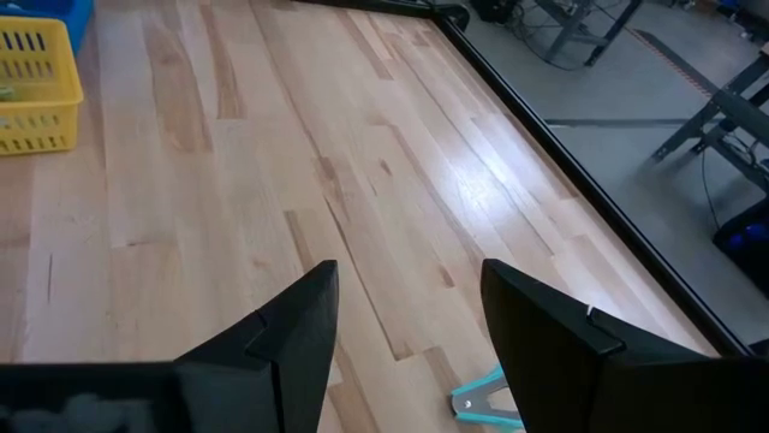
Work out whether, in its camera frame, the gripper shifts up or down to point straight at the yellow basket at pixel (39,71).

up

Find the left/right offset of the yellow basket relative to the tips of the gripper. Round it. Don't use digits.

left: thirty-two centimetres

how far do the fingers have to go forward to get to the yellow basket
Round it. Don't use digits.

twenty-seven centimetres

